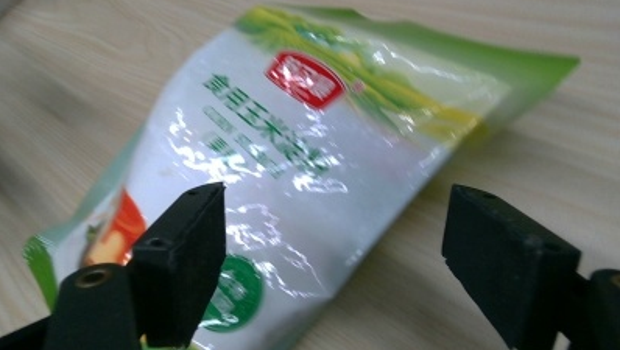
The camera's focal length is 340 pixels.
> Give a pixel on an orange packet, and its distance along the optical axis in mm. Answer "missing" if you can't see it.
missing
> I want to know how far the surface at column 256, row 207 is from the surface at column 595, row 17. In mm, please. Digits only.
183
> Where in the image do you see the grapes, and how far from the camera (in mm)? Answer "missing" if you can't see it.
missing
